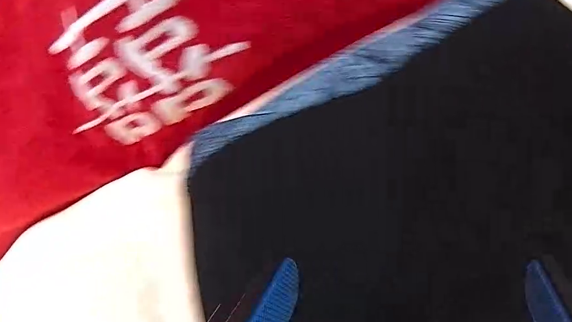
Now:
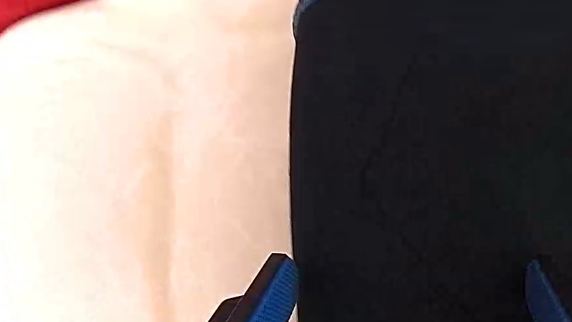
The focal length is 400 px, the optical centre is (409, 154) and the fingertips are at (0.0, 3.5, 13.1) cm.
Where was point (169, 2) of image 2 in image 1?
[123, 196]
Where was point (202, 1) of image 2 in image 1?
[146, 189]
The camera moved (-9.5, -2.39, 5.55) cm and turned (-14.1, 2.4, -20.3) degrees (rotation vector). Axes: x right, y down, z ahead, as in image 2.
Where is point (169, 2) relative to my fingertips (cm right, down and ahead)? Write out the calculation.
In image 1: (123, 196)
Lens distortion: too large to triangulate
Estimated depth ≈ 24.1 cm
Right of the camera ≈ -17.8 cm
Down from the camera ≈ -11.2 cm
Offset = (right, down, depth) - fingertips = (-17.8, -11.2, 24.1) - (0.0, 3.5, 13.1) = (-17.8, -14.7, 11.0) cm
Would closing now pinch that exact spot? no
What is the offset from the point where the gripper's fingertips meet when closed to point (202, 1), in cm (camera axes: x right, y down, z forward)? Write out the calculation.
In image 1: (146, 189)
Lens distortion: too large to triangulate
Estimated depth ≈ 24.0 cm
Right of the camera ≈ -14.6 cm
Down from the camera ≈ -10.8 cm
Offset = (right, down, depth) - fingertips = (-14.6, -10.8, 24.0) - (0.0, 3.5, 13.1) = (-14.6, -14.3, 10.9) cm
Would closing now pinch that exact spot? no
